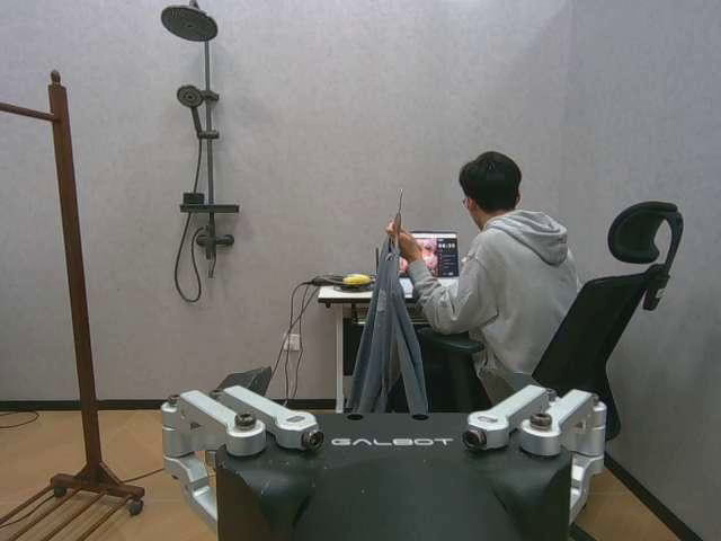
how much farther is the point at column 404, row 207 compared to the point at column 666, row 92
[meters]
0.55

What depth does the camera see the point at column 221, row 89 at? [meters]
1.89

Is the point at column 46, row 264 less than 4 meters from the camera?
Yes

